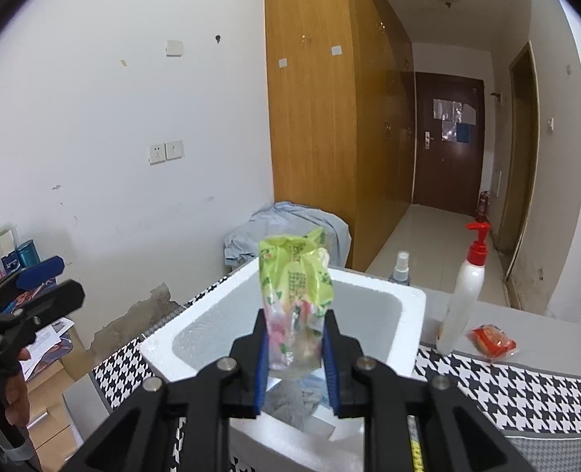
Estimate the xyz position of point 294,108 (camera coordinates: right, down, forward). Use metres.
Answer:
(0.023, -0.780, 1.380)

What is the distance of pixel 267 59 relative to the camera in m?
1.332

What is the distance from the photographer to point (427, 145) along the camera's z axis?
306.5cm

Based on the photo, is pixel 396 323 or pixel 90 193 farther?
pixel 90 193

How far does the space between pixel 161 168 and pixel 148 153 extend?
0.338 feet

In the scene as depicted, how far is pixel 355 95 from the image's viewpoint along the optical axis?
1154 millimetres

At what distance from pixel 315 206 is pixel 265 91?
82.8cm

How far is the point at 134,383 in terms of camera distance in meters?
0.272

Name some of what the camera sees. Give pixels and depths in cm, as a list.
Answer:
- green snack packet [295,293]: 11.3 cm
- red packet [492,341]: 26.8 cm

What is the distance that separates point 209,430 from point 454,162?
3.883 m

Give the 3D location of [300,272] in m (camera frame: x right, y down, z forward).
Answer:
(0.005, 0.018, 0.121)

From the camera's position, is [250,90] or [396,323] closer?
[396,323]

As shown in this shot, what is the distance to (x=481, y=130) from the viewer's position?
247.9 centimetres

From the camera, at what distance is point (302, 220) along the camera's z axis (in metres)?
1.462

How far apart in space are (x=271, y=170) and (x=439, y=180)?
2783 millimetres

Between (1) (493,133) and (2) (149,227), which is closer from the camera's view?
(2) (149,227)

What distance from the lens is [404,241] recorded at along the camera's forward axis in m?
2.358

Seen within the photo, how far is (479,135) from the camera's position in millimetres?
2533
